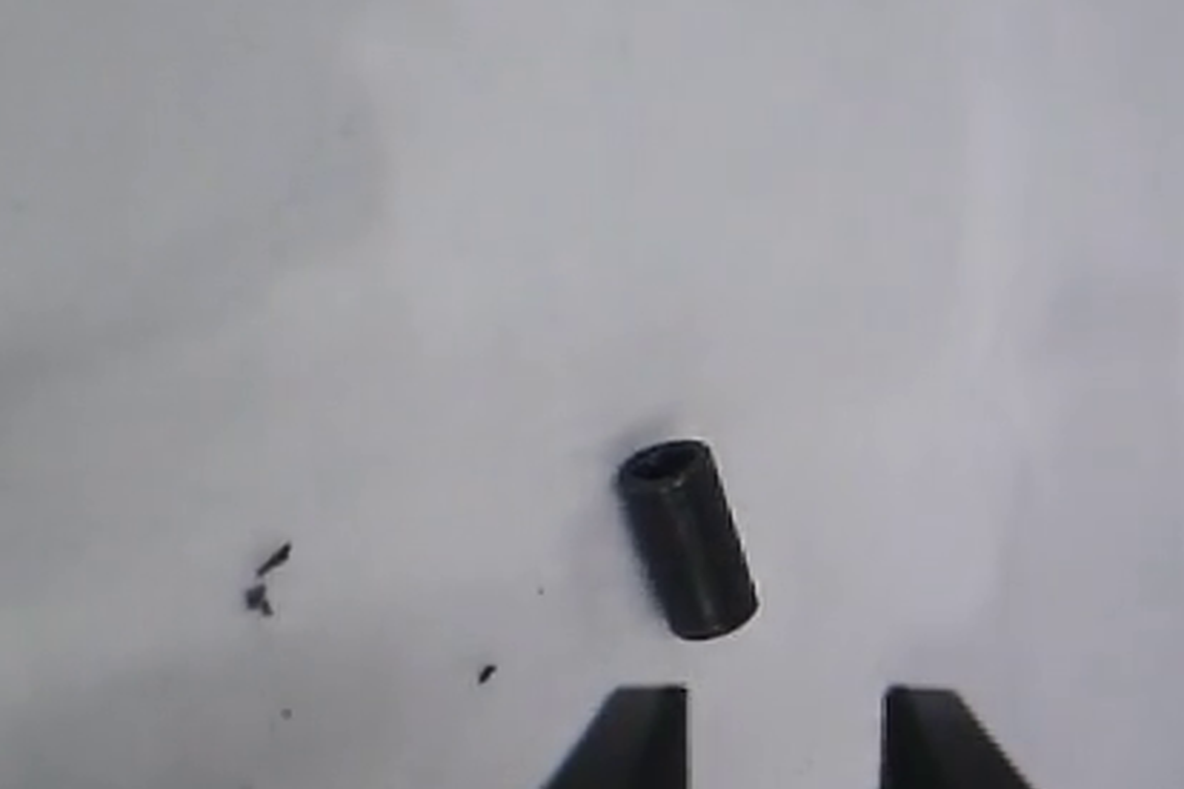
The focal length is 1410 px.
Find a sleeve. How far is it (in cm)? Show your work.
Pixel: (690, 538)
Endpoints: (653, 444), (718, 636)
Apparent size = sqrt((718 - 653)^2 + (636 - 444)^2) = 203 px
Real size ≈ 3.6 cm
Distance = focal length * real size / apparent size = 1410 * 3.6 / 203 = 25.0 cm
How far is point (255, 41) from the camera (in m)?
0.19
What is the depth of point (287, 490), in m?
0.20
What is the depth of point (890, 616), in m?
0.31
